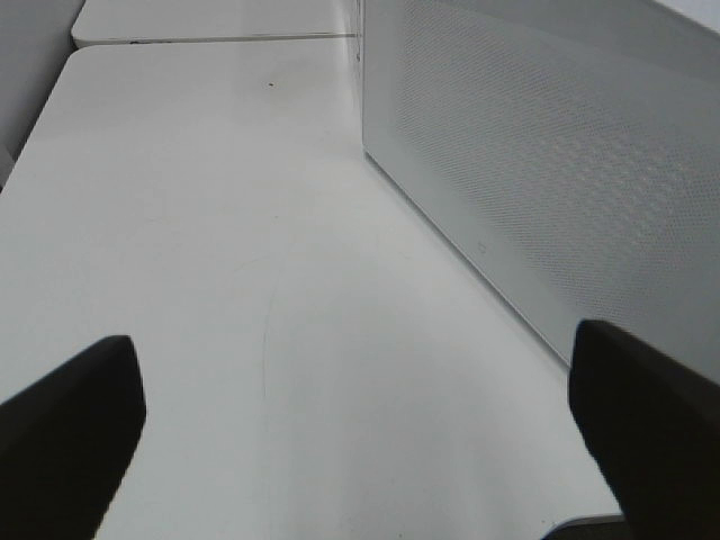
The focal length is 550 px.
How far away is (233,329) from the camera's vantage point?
1.365 ft

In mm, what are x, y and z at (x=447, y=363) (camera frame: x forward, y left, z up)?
(394, -63, -84)

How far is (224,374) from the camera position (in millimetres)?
391

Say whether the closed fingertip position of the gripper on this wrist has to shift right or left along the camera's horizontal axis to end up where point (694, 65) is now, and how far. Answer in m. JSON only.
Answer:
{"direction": "right", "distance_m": 0.137}

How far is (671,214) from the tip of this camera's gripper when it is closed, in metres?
0.212

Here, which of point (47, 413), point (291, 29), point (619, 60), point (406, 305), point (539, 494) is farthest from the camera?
point (291, 29)

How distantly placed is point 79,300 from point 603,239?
37.7 cm

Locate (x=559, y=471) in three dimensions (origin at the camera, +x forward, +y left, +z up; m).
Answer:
(0.345, -0.124, -0.139)

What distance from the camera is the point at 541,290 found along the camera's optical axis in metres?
0.380

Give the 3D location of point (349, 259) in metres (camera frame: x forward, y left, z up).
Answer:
(0.460, 0.007, -0.012)

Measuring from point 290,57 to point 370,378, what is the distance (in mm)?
435

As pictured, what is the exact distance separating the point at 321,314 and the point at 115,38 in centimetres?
50.2

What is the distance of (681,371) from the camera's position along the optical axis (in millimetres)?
96

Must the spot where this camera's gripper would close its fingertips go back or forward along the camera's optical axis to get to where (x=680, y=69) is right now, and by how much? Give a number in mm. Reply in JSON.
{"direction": "forward", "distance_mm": 113}

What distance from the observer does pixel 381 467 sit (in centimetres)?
34.7

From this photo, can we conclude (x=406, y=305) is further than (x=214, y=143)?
No

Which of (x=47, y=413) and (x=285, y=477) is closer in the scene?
(x=47, y=413)

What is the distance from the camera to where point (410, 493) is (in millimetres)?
337

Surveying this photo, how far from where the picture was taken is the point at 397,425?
365 mm

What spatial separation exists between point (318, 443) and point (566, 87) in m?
0.258

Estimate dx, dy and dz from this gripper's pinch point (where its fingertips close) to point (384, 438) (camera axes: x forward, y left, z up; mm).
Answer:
(239, -17, -93)

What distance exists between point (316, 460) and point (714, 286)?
24.1cm

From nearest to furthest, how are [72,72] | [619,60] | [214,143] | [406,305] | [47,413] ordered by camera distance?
[47,413] < [619,60] < [406,305] < [214,143] < [72,72]

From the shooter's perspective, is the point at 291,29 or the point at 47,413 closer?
the point at 47,413

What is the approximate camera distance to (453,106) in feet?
1.270

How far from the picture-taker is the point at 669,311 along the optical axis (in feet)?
0.942

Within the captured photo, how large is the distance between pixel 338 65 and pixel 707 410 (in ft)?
2.054
